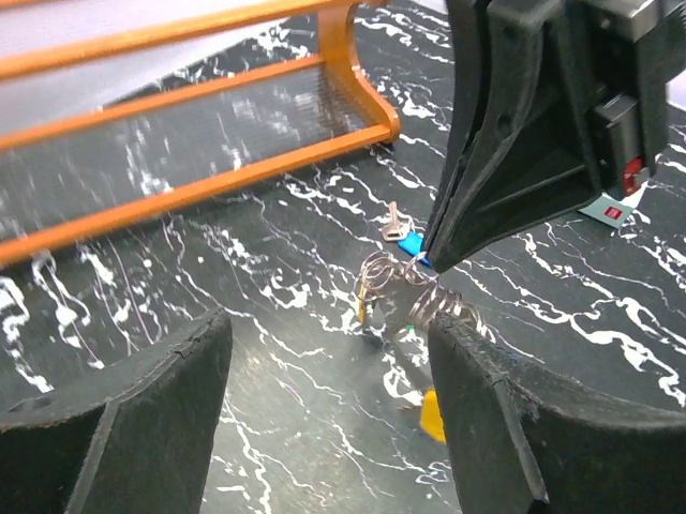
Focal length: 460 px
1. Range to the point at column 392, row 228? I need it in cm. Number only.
45.3
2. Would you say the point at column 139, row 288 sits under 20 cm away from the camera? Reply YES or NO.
NO
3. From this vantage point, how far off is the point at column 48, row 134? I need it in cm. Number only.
51.5
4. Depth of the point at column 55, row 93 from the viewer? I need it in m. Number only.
0.522
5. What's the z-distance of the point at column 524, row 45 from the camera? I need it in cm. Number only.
14.5
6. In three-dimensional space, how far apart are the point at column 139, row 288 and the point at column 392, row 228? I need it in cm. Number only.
24.0
